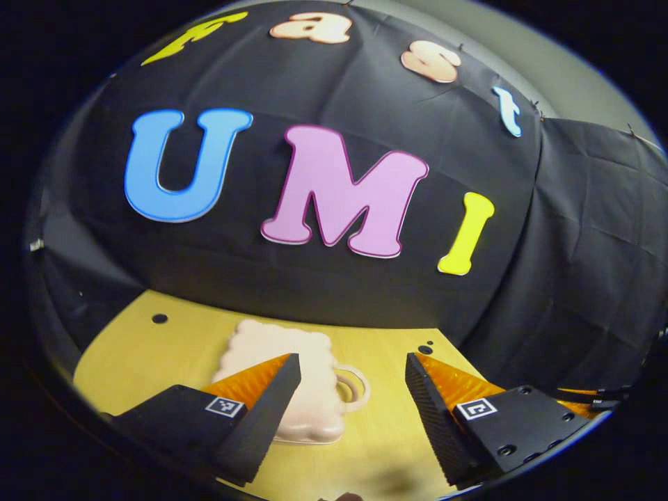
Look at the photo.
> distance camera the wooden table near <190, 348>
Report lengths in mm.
450
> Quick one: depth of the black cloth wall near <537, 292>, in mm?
601
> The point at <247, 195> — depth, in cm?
45.5
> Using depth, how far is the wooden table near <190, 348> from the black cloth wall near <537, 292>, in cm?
119.8
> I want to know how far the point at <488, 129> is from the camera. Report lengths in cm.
49.8
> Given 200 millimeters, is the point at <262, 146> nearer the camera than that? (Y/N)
N.
